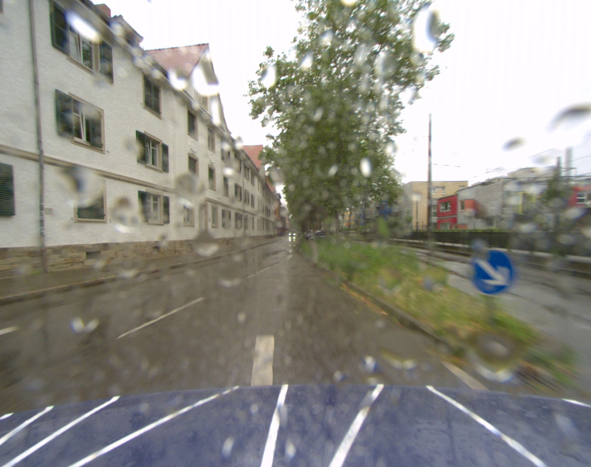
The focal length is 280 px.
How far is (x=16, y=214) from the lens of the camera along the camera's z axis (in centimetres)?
840

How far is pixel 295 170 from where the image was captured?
2741 centimetres

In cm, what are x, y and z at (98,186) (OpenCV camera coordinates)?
(-806, -192, 1134)

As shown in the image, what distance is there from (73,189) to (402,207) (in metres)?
70.5

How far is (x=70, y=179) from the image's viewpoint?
10101 millimetres

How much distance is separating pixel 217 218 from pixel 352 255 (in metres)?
17.6

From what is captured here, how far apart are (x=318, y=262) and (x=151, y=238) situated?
362 inches

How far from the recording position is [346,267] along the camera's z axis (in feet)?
25.7

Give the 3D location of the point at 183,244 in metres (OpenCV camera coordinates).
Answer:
(-6.96, 0.70, 17.18)

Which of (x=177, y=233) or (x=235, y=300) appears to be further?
(x=177, y=233)

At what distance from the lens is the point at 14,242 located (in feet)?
27.2

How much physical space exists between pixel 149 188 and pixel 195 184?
460 centimetres

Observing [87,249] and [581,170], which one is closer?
[87,249]

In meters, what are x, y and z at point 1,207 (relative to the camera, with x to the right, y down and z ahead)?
(-8.52, -0.74, 7.88)

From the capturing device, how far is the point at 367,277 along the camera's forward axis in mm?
6453

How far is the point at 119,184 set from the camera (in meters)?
12.5

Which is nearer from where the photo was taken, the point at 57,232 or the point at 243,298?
the point at 243,298

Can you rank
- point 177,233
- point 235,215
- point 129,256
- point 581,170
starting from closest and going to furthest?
1. point 129,256
2. point 177,233
3. point 235,215
4. point 581,170

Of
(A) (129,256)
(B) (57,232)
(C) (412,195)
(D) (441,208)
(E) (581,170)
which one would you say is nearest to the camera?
(B) (57,232)

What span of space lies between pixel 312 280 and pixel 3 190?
9.33 metres

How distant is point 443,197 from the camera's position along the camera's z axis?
50.6 metres

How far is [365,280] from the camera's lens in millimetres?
6375

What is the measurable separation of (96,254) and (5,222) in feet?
11.1
